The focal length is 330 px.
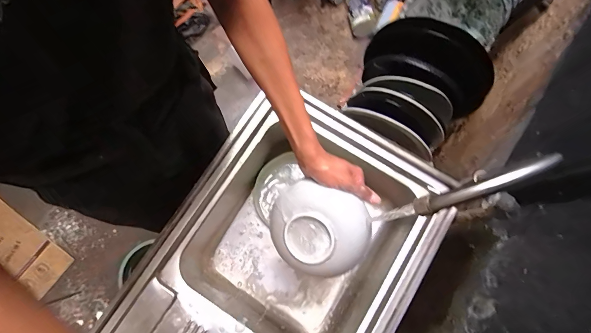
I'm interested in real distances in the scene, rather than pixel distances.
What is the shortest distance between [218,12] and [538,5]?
1329 millimetres

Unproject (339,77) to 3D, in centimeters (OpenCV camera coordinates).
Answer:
(21.0, -42.5, 155.2)

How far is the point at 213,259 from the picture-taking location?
810mm

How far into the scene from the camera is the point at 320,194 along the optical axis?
49.6 centimetres

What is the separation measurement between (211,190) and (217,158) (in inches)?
2.75

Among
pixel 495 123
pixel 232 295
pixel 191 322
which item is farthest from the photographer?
pixel 495 123

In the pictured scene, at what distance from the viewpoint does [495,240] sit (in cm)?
58.9

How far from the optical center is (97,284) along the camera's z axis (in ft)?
4.285

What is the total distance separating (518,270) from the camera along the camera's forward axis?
483mm

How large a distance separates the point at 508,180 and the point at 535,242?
0.825 ft

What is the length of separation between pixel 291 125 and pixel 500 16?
0.600 m

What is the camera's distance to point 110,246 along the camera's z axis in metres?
1.340

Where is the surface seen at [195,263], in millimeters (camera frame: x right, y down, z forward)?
(-237, 232, 776)

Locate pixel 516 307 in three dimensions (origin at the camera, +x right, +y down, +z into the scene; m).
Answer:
(0.302, 0.193, 0.448)

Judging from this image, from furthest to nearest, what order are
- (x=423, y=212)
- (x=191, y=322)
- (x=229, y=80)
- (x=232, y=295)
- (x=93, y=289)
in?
(x=229, y=80)
(x=93, y=289)
(x=232, y=295)
(x=191, y=322)
(x=423, y=212)

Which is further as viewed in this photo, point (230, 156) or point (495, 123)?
point (495, 123)

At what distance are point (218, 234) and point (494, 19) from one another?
82.9 cm

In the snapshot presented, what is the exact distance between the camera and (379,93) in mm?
656

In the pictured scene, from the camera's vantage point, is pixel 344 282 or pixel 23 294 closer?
pixel 23 294

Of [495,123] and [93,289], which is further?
[93,289]

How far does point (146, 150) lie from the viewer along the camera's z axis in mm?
487

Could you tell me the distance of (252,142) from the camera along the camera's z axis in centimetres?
70.8

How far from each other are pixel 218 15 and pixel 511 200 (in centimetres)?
51.9
